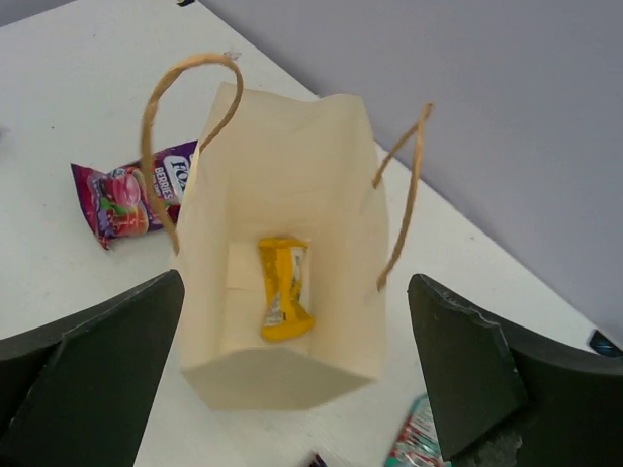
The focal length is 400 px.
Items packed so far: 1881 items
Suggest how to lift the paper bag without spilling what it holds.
Keep it upright, lift by both handles

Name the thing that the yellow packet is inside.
The paper bag with twisted handles

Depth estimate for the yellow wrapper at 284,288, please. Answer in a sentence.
The yellow wrapper at 284,288 sits 0.492 m from the camera.

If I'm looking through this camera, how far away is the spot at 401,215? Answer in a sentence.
The spot at 401,215 appears at a camera distance of 0.594 m.

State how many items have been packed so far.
1881 items

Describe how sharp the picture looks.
Somewhat soft and slightly blurry

